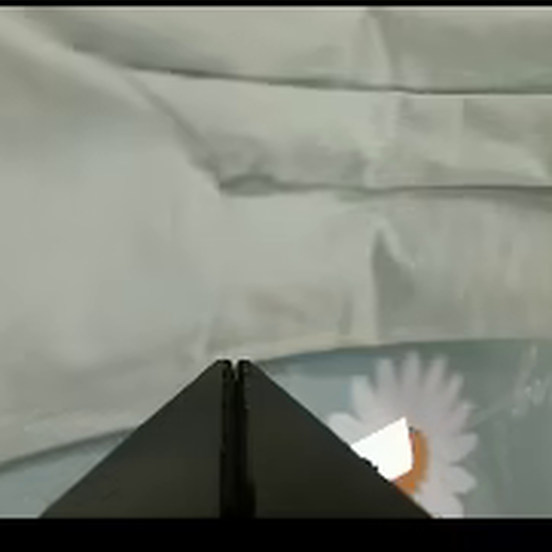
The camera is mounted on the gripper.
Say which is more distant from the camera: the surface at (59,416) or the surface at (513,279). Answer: the surface at (513,279)
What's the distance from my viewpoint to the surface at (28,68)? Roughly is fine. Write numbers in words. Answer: twenty-six centimetres
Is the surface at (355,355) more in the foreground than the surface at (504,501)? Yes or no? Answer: yes
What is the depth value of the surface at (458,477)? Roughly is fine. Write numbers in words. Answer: forty-two centimetres
